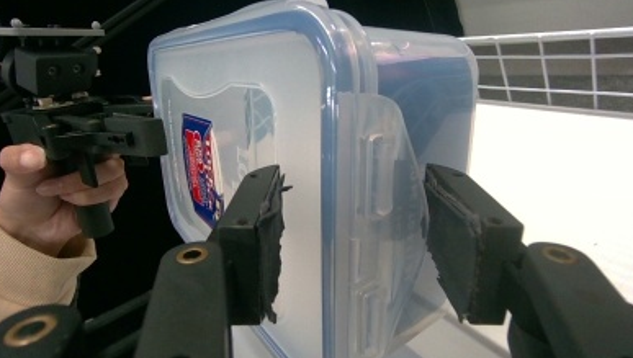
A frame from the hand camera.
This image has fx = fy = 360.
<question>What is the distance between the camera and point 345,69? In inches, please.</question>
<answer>About 3.1 in</answer>
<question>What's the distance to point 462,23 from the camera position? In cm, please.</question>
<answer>About 158.6 cm</answer>
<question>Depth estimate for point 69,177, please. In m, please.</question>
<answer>About 0.278 m</answer>
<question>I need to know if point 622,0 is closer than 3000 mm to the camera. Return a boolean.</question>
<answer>True</answer>
